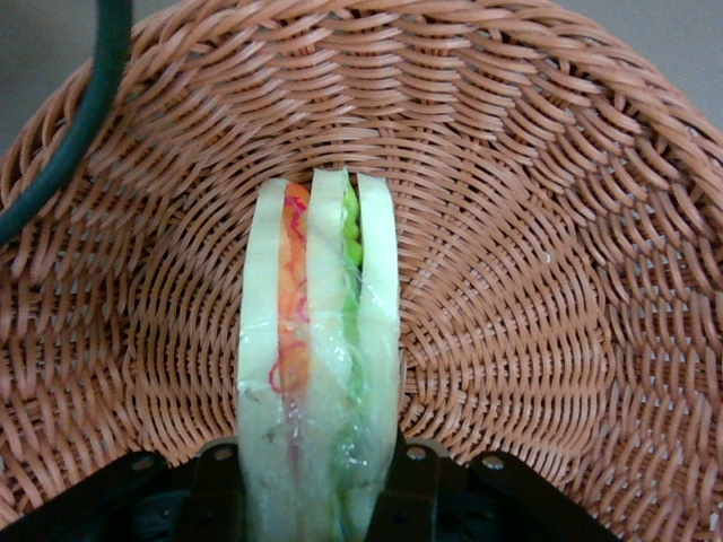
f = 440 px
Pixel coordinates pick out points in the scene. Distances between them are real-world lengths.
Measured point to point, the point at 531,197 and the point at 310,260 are 4 in apart.
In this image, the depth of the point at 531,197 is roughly 7 in.
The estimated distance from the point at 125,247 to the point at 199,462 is 4 in.
